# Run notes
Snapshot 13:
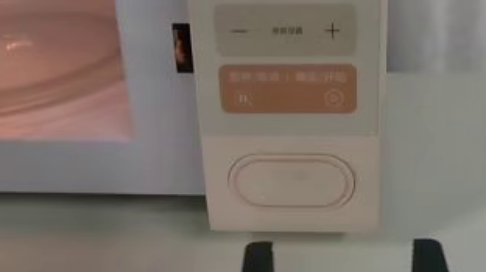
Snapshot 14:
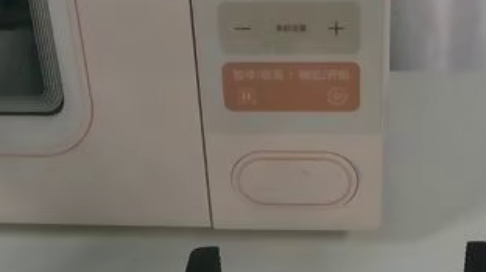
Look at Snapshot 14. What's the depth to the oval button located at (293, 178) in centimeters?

I'd estimate 28.0cm.

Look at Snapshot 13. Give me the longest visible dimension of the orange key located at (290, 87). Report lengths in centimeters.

I make the orange key located at (290, 87) about 5.8cm.

